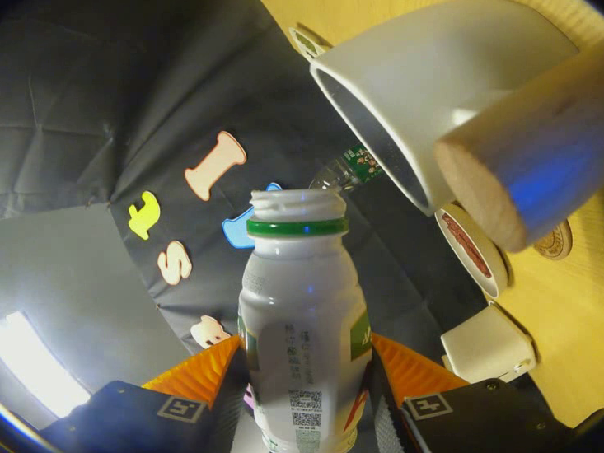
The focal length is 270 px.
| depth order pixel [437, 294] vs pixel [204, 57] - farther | Pixel [204, 57] |
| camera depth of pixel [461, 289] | 64 cm |
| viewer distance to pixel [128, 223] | 118 cm |
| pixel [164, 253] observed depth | 108 cm |
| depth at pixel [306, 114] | 78 cm |
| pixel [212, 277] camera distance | 98 cm |
